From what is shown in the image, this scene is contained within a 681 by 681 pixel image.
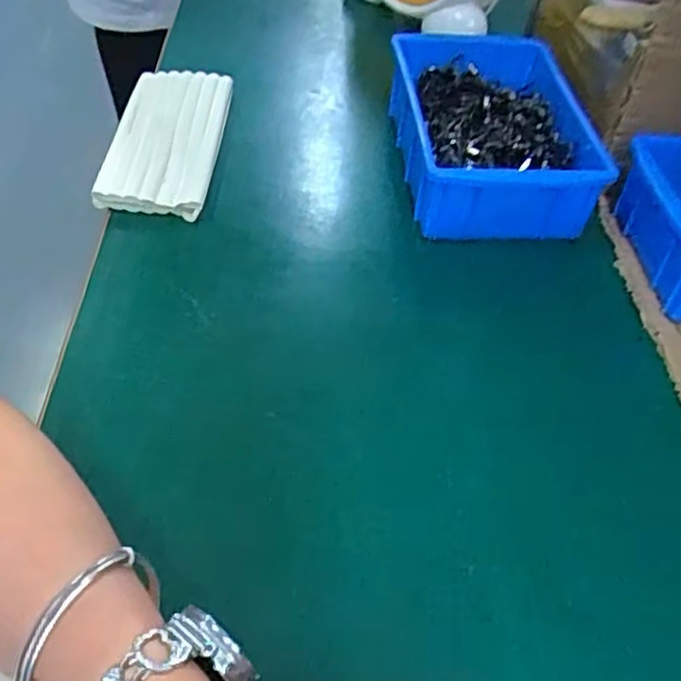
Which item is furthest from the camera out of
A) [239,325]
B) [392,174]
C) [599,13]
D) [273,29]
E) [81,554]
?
[273,29]

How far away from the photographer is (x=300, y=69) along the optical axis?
684 millimetres

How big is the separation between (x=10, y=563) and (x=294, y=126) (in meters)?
0.441

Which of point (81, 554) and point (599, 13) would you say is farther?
point (599, 13)

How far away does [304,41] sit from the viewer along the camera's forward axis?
727mm

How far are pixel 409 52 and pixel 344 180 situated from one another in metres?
0.131

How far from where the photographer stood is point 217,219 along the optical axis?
526 mm

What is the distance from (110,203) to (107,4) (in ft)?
2.616

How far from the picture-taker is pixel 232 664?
0.257 metres

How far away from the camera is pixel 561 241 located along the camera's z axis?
1.751ft

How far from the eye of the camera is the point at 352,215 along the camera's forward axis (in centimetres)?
54.4

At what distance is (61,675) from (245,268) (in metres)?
0.290

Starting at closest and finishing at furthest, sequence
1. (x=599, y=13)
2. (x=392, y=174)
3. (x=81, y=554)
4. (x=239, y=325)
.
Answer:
(x=81, y=554)
(x=239, y=325)
(x=599, y=13)
(x=392, y=174)

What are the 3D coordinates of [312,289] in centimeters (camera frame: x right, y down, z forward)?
(-1.9, -3.4, 48.9)

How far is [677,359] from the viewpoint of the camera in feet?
1.508

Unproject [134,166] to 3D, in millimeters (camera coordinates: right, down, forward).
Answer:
(-152, -128, 534)

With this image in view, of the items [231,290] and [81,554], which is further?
[231,290]

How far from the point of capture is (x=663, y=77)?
502mm

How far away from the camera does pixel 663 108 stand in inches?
20.51

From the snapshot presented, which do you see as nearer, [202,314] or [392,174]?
[202,314]

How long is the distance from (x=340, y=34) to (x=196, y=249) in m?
0.366

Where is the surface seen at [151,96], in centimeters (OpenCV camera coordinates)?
(-16.1, -20.8, 61.8)

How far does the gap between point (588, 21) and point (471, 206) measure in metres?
0.155
